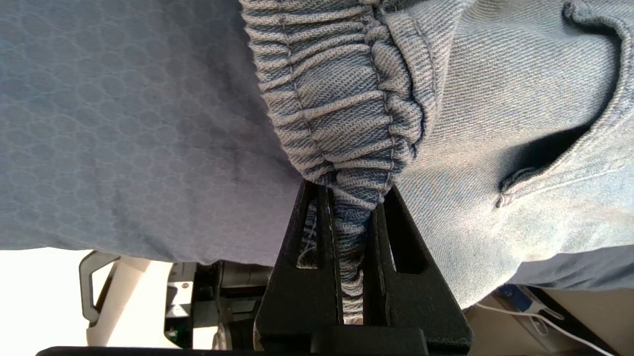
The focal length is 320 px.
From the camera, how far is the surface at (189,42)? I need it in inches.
about 4.5 inches
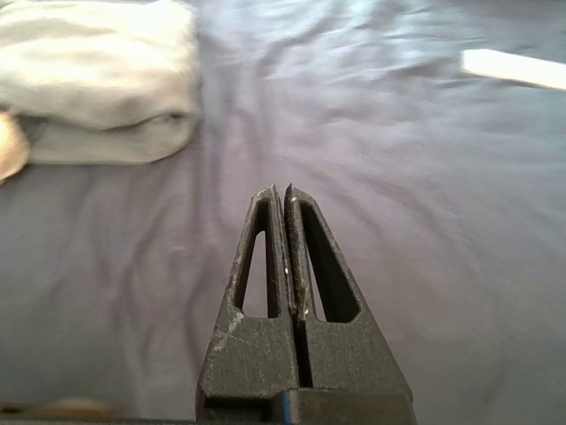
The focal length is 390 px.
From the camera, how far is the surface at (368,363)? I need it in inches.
about 3.1 inches
